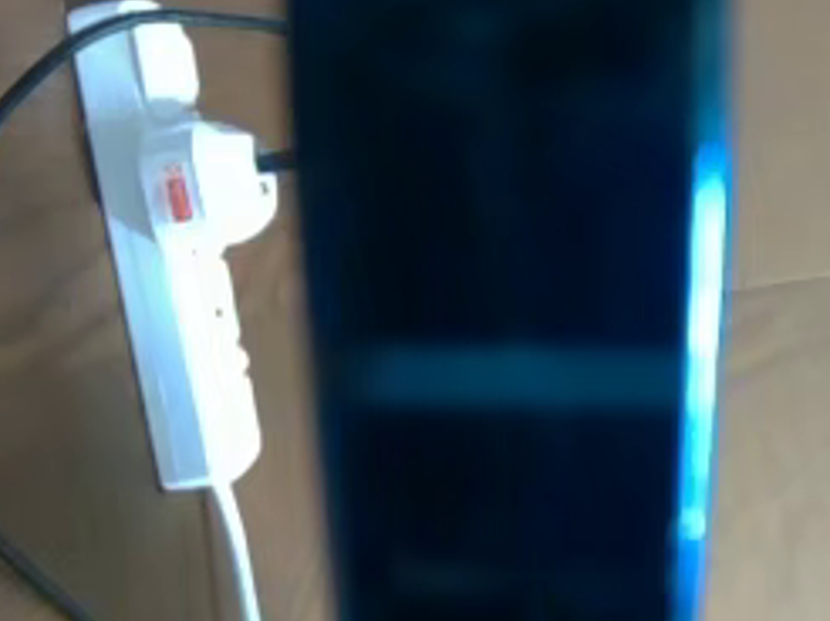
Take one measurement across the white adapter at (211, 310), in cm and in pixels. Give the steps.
Physical span ~ 19.5 cm
Edges: (151, 24), (245, 470)
Apparent span = sqrt((245 - 151)**2 + (470 - 24)**2) = 456 px
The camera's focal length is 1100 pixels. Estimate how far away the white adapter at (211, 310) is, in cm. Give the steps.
Distance from the camera = focal length * physical span / apparent span = 1100 * 19.5 / 456 = 47.0 cm
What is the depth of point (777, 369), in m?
0.86
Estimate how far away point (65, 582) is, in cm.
38.5
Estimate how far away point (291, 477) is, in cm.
59.4
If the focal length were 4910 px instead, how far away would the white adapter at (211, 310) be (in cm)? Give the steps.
Distance from the camera = focal length * physical span / apparent span = 4910 * 19.5 / 456 = 210.0 cm
